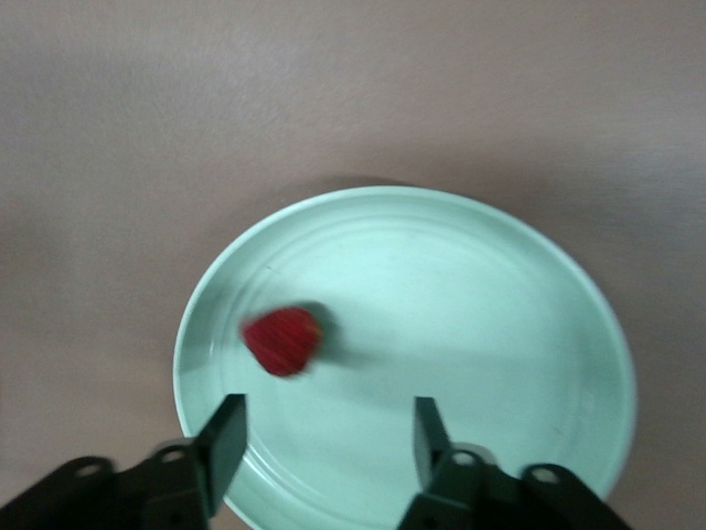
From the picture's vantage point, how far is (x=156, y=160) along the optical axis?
195mm

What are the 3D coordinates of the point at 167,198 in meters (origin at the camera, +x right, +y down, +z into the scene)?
(-0.089, -0.034, 0.199)

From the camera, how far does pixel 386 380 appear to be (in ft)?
0.677

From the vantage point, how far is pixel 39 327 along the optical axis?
0.231 metres

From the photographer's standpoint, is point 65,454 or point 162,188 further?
point 65,454

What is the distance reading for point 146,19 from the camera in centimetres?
17.7

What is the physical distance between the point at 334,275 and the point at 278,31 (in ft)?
0.341

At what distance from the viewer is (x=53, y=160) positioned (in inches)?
7.94

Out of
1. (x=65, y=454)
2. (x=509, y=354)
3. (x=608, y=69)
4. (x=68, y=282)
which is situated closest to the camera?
(x=608, y=69)

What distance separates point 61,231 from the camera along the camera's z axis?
0.696 feet

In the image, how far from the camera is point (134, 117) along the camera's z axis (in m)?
0.190

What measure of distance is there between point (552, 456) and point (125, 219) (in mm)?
232

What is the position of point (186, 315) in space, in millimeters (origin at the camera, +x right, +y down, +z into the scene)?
(-73, 20, 184)

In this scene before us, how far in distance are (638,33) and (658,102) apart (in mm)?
26

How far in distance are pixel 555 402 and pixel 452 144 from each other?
124mm

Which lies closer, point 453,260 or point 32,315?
point 453,260

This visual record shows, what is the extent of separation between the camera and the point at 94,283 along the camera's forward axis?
0.218 m
